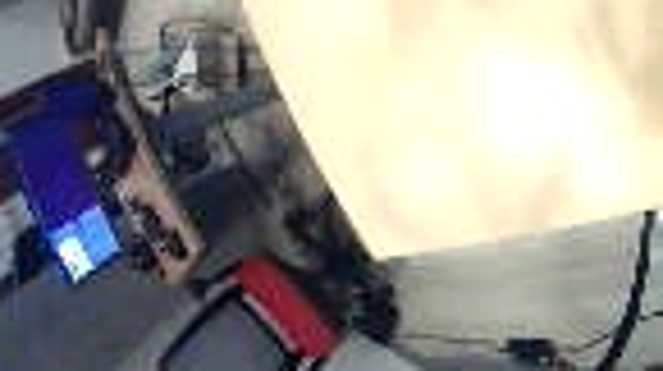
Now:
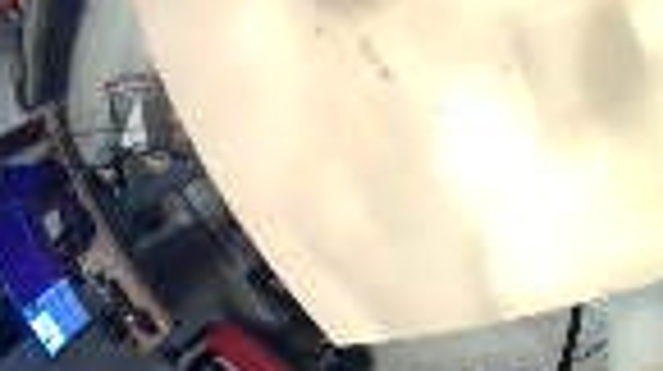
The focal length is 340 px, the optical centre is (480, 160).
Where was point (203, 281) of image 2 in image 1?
[238, 222]
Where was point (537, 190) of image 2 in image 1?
[626, 61]
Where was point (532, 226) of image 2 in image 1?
[616, 105]
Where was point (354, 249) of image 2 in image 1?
[413, 136]
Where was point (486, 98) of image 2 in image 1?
out of view
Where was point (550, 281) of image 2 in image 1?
[628, 177]
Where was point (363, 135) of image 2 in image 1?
out of view
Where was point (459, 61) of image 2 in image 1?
out of view
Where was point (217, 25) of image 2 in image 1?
out of view
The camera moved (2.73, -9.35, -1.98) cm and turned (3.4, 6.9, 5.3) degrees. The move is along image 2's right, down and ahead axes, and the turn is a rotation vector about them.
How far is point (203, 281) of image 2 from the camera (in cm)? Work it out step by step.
Match in image 1: (238, 222)
Lens distortion: too large to triangulate
Depth: about 160.4 cm
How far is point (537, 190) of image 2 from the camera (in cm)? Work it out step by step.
Match in image 1: (626, 61)
Lens distortion: too large to triangulate
Depth: about 27.6 cm
